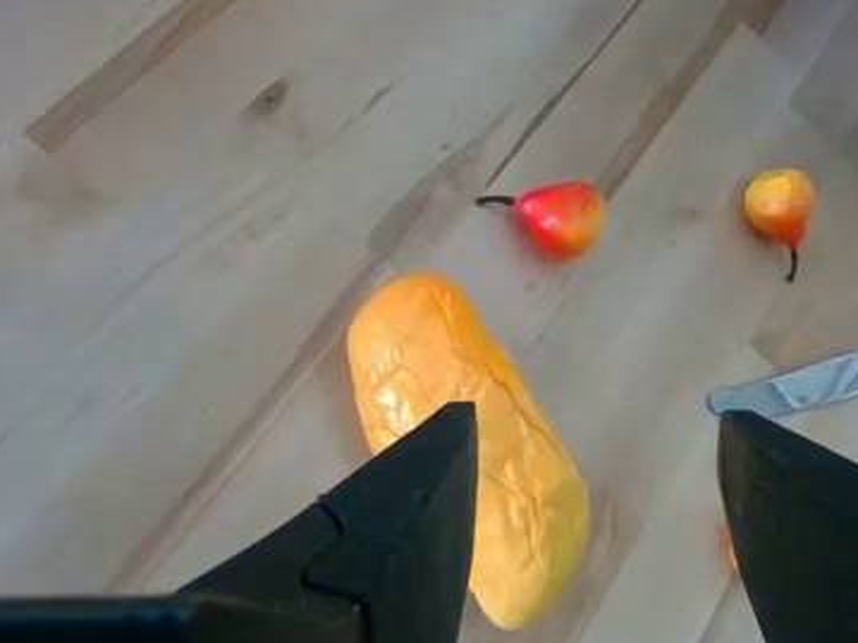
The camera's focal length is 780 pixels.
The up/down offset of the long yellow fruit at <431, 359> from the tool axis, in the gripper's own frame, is 4.2 centimeters down.
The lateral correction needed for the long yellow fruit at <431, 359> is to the left.
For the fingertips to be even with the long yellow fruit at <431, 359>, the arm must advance 12.2 centimeters.
